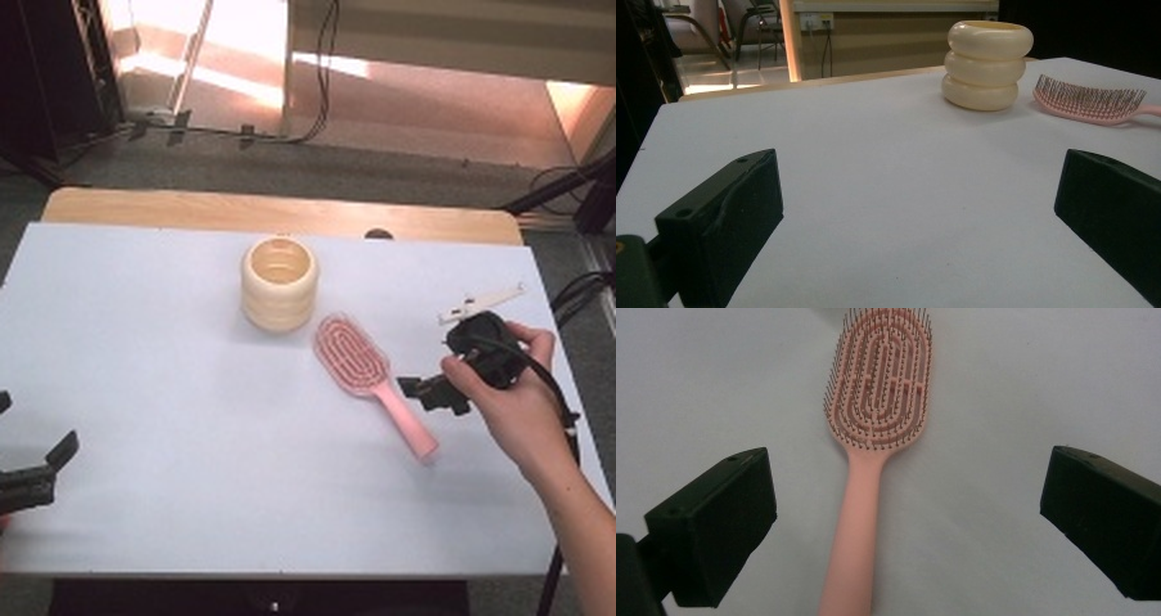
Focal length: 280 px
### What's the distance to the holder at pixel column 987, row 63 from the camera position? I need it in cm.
32.7 centimetres

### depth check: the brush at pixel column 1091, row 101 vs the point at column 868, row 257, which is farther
the brush at pixel column 1091, row 101

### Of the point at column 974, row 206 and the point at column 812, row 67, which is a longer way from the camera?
the point at column 812, row 67

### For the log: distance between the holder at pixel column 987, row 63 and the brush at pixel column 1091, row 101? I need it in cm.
15.0 centimetres

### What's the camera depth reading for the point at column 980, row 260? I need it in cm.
16.6 centimetres

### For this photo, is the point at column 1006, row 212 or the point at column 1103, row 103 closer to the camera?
the point at column 1006, row 212

